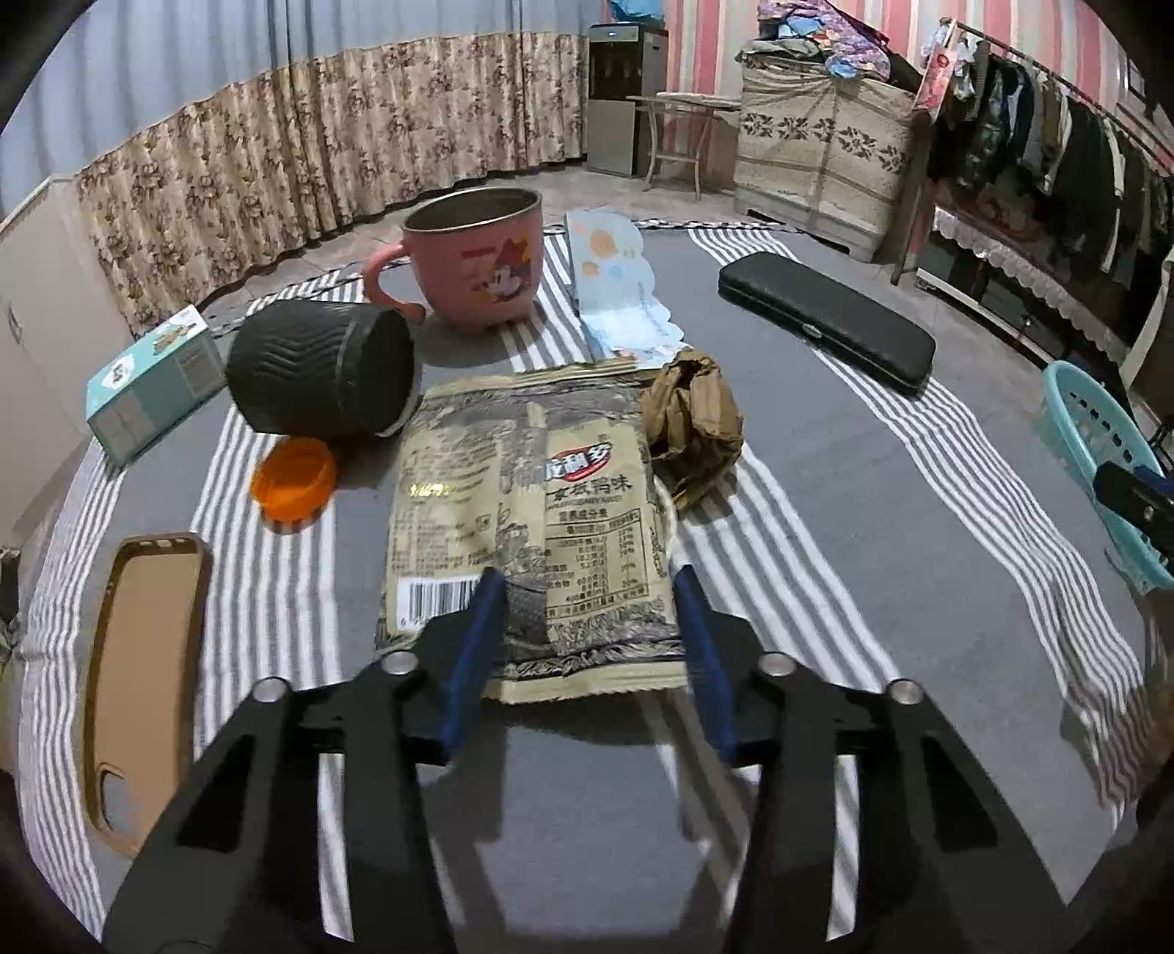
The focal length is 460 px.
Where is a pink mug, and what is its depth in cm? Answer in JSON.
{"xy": [478, 257], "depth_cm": 20.2}
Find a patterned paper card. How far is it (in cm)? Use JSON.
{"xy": [617, 279], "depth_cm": 26.2}
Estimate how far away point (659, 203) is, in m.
1.92
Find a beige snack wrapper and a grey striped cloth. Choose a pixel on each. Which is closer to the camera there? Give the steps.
Beige snack wrapper: pixel (529, 514), depth: about 13.3 cm
Grey striped cloth: pixel (844, 514), depth: about 16.5 cm
Depths: 13.3 < 16.5
Closer: beige snack wrapper
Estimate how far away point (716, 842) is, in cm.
9.0
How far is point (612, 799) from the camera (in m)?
0.10
